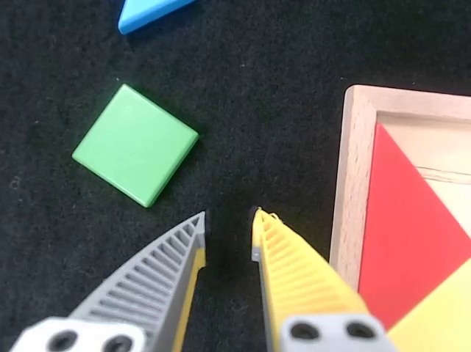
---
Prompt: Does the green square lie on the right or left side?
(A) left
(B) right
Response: A

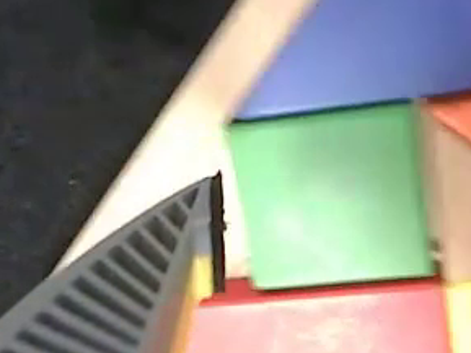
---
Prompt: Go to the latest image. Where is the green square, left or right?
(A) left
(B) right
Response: B

